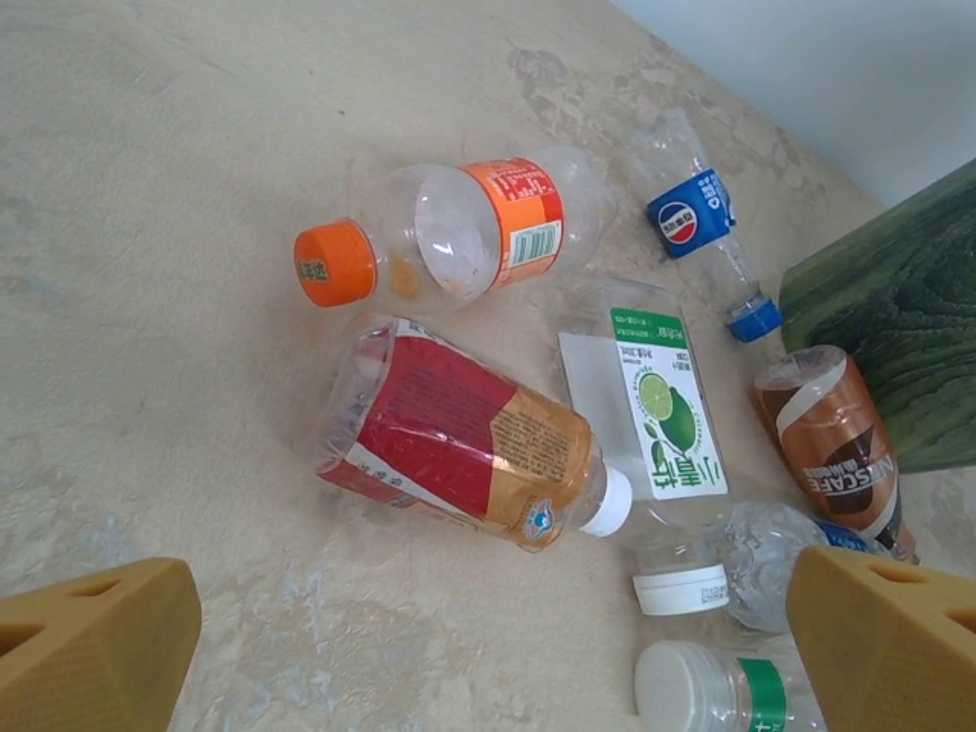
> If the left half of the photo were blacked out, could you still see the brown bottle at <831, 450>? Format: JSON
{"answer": "yes"}
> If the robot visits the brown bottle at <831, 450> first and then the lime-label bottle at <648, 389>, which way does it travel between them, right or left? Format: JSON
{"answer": "left"}
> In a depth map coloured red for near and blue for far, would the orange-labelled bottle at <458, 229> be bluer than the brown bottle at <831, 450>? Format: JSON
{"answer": "no"}
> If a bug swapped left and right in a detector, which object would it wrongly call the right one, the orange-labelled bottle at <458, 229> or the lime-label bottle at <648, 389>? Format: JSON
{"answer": "the orange-labelled bottle"}
